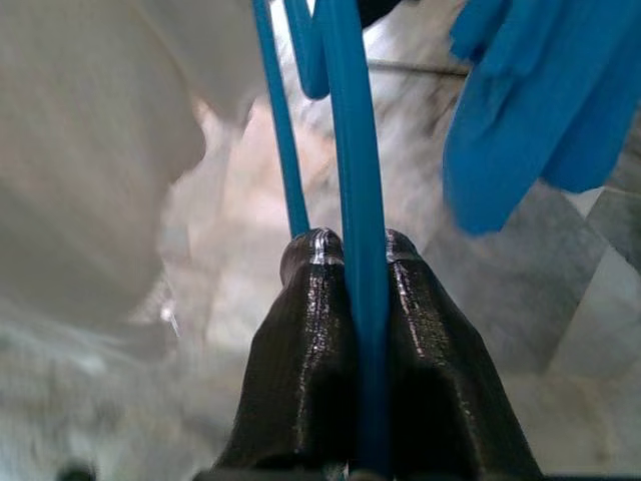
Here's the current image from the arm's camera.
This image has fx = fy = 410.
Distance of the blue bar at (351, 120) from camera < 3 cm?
no
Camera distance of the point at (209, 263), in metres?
approximately 0.832 m
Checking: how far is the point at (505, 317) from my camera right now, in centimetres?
approximately 77.7 cm
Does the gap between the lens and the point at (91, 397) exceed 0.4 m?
yes
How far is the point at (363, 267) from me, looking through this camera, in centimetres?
approximately 6.6 cm
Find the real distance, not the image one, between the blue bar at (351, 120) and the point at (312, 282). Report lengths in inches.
approximately 1.1 in
